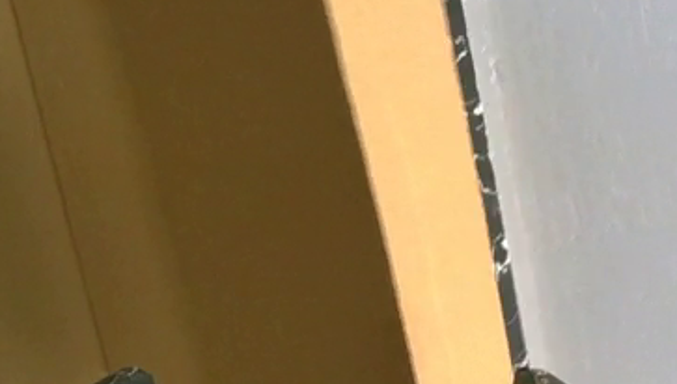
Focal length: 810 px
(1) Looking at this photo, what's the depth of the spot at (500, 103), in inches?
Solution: About 24.1 in.
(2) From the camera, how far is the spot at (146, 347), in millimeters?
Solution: About 306 mm.
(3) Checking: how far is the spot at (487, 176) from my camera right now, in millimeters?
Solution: About 596 mm.
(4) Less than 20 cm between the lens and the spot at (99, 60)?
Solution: No.
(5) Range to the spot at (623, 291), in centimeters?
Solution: About 58.1 cm.
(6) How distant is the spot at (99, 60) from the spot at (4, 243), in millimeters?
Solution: About 77 mm.
